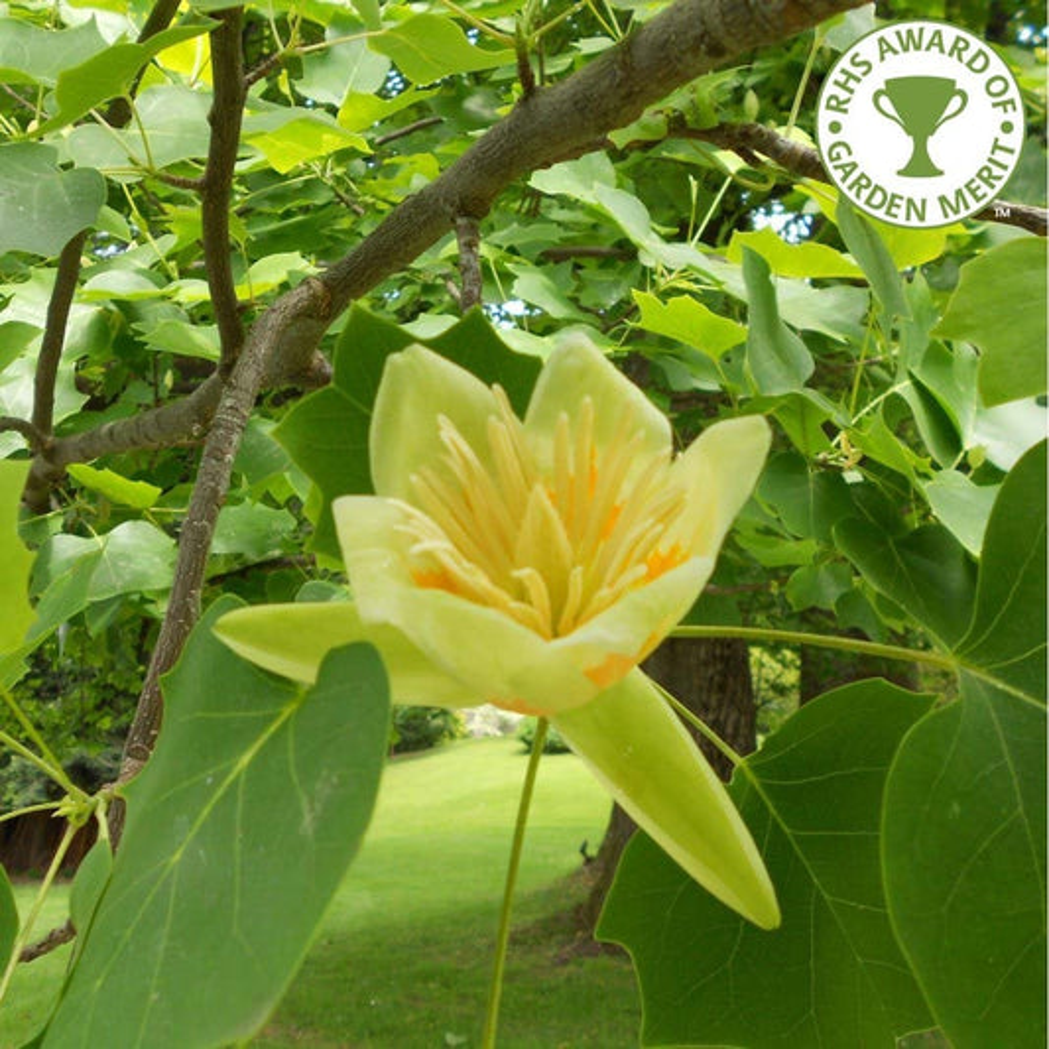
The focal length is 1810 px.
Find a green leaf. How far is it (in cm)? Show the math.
Location: (971, 864)
Endpoints: (963, 679), (983, 1046)
Apparent size = √((983 − 963)² + (1046 − 679)²) = 368 px
Physical size ≈ 4.9 cm
Depth = focal length × physical size / apparent size = 1810 × 4.9 / 368 = 24.1 cm
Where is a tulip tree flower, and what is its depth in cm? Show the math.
Location: (540, 579)
Endpoints: (382, 378), (776, 922)
Apparent size = √((776 − 382)² + (922 − 378)²) = 672 px
Physical size ≈ 9.0 cm
Depth = focal length × physical size / apparent size = 1810 × 9.0 / 672 = 24.2 cm
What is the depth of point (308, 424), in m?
0.273
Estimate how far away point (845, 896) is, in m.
0.273
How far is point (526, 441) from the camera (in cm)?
25.5
